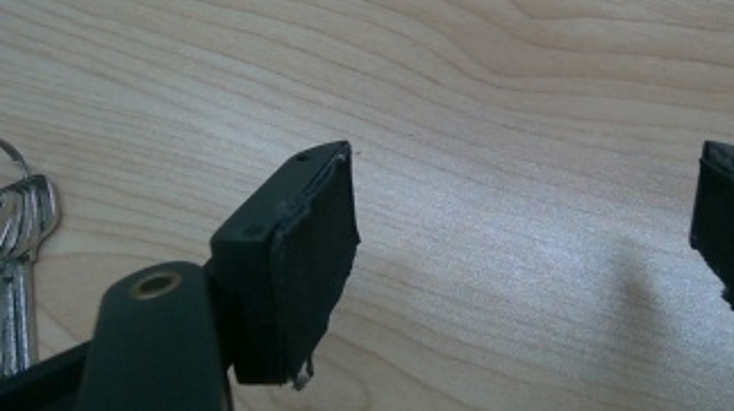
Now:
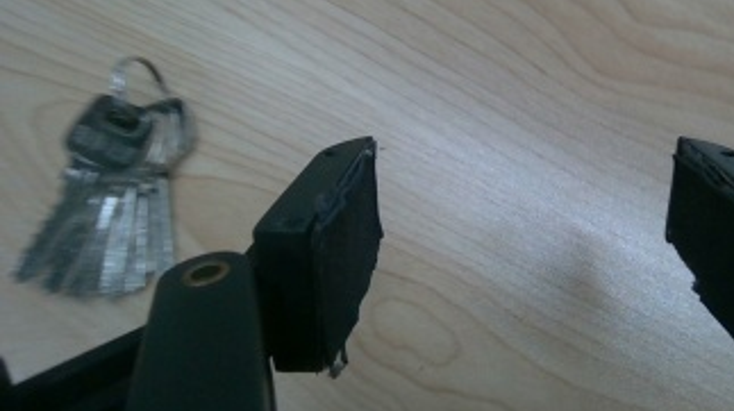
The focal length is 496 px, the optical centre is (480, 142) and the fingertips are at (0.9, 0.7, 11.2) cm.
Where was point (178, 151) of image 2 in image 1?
[39, 230]
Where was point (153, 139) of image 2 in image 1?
[6, 223]
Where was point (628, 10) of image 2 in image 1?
[520, 8]
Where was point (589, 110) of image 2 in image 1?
[490, 112]
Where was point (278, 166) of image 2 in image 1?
[156, 229]
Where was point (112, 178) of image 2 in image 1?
out of view
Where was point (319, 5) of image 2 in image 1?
[195, 55]
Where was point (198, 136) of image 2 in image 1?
[65, 211]
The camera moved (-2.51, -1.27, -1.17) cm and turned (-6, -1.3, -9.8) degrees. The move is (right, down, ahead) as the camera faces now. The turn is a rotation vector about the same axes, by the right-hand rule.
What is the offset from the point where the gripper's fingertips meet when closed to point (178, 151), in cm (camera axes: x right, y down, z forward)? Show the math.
Match in image 1: (39, 230)
Lens distortion: small
Corrected for the turn = (39, 230) rotated by (6, 1.3, 9.8) degrees = (57, 103)
Parallax in x = 57 − 178 = -121 px
Pixels from centre = 57 − 480 = -423 px
Depth = (focal length × move right − pixels from centre × move ahead) / parallax = (496 × (-2.51) − (-423) × (-1.17)) / (-121) = (-1244.96 − 494.91) / (-121) = -1739.87 / (-121) = 14.4 cm
Right of the camera = (x − centre x) × depth / focal length = (178 − 480) × 14.4 / 496 = -8.8 cm
Down from the camera = (y − centre y) × depth / focal length = (151 − 142) × 14.4 / 496 = 0.3 cm
Offset = (right, down, depth) − fingertips = (-8.8, 0.3, 14.4) − (0.9, 0.7, 11.2) = (-9.7, -0.4, 3.2) cm
Would the fingertips close on that exact spot? no
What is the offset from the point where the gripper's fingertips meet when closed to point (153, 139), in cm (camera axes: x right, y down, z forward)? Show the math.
Match in image 1: (6, 223)
Lens distortion: small
Corrected for the turn = (6, 223) rotated by (6, 1.3, 9.8) degrees = (26, 91)
Parallax in x = 26 − 153 = -127 px
Pixels from centre = 26 − 480 = -454 px
Depth = (focal length × move right − pixels from centre × move ahead) / parallax = (496 × (-2.51) − (-454) × (-1.17)) / (-127) = (-1244.96 − 531.18) / (-127) = -1776.14 / (-127) = 14.0 cm
Right of the camera = (x − centre x) × depth / focal length = (153 − 480) × 14.0 / 496 = -9.2 cm
Down from the camera = (y − centre y) × depth / focal length = (139 − 142) × 14.0 / 496 = -0.1 cm
Offset = (right, down, depth) − fingertips = (-9.2, -0.1, 14.0) − (0.9, 0.7, 11.2) = (-10.1, -0.8, 2.8) cm
Would the fingertips close on that exact spot? no
